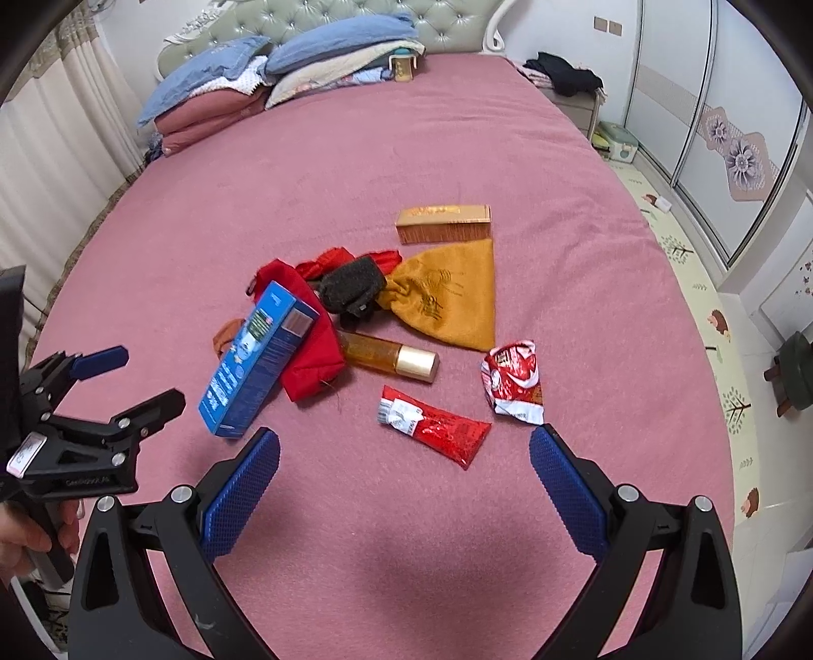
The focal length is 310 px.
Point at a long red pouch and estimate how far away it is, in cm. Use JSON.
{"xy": [450, 434], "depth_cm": 25.8}
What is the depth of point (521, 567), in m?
0.207
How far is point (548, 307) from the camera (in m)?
0.329
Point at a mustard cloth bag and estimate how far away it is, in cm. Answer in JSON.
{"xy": [441, 290], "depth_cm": 32.5}
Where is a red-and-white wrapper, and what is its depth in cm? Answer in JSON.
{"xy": [509, 369], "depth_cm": 27.3}
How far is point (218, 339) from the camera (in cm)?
34.2
